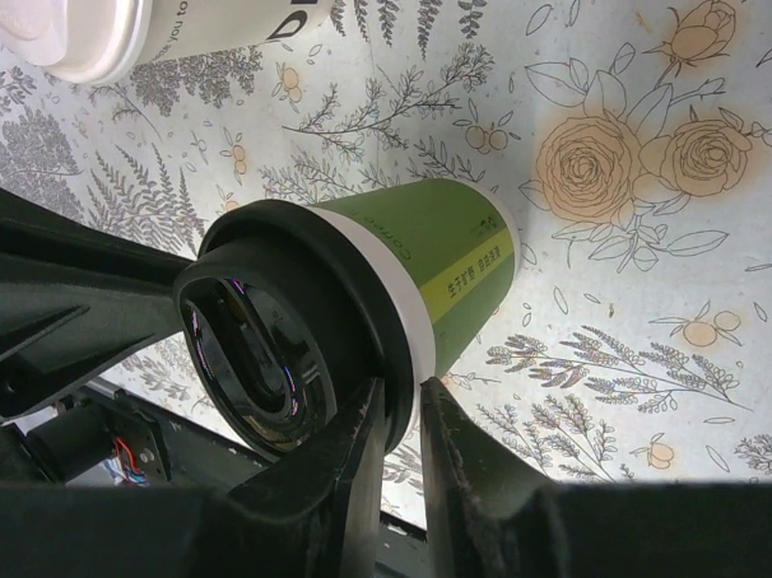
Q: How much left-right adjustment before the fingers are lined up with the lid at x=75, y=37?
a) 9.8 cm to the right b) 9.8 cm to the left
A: b
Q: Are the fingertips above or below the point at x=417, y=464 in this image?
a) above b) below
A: a
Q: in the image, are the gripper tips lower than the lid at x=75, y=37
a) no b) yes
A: b
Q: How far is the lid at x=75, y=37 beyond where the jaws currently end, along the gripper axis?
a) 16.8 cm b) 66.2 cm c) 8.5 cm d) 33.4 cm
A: c
